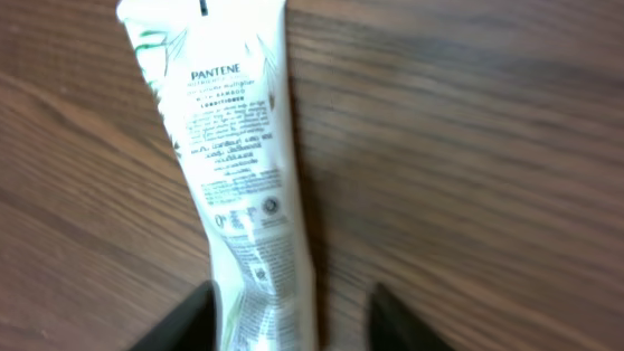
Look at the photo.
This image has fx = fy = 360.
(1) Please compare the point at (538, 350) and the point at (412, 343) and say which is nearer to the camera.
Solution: The point at (412, 343).
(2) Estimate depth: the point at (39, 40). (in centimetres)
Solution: 19.7 centimetres.
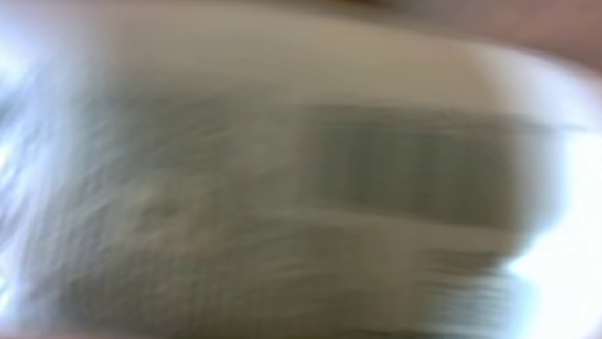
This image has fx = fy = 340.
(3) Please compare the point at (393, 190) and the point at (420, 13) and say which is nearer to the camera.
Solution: The point at (420, 13).
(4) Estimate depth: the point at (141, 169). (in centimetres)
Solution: 9.1 centimetres.
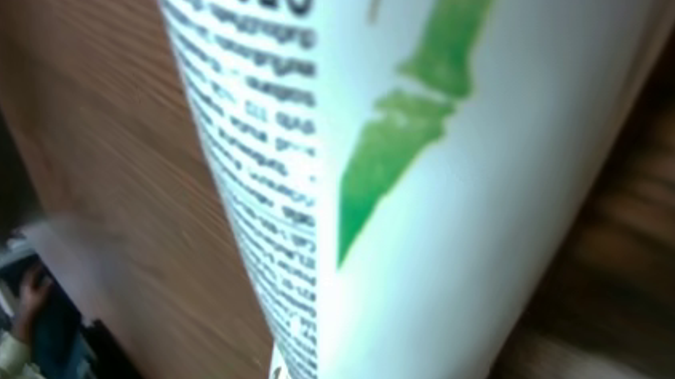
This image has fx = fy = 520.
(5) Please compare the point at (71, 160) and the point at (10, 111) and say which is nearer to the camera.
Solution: The point at (71, 160).
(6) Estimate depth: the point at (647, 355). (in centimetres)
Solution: 7.8 centimetres.
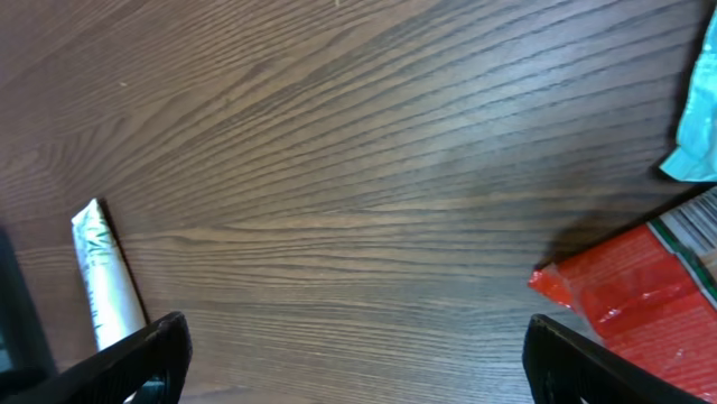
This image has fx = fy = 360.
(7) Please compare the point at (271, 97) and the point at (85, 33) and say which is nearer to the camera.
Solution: The point at (271, 97).
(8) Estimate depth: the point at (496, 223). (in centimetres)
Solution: 21.8 centimetres.
